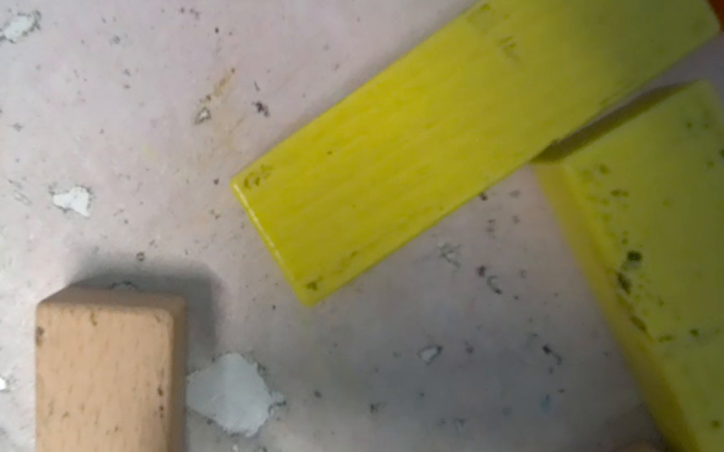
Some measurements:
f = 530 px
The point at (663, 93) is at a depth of 11.6 centimetres.
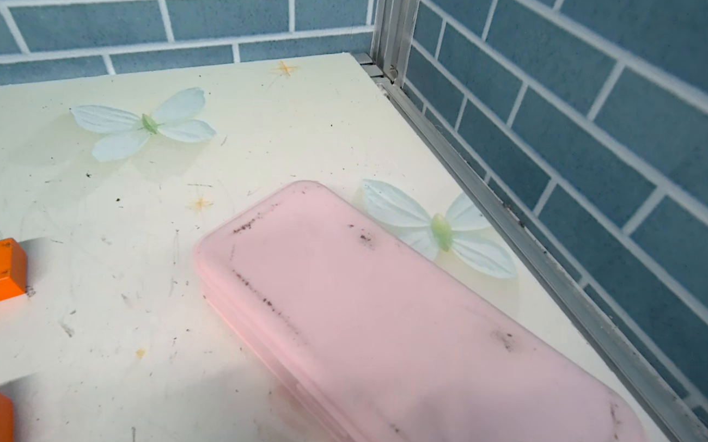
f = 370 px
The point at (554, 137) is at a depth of 29.0 centimetres.
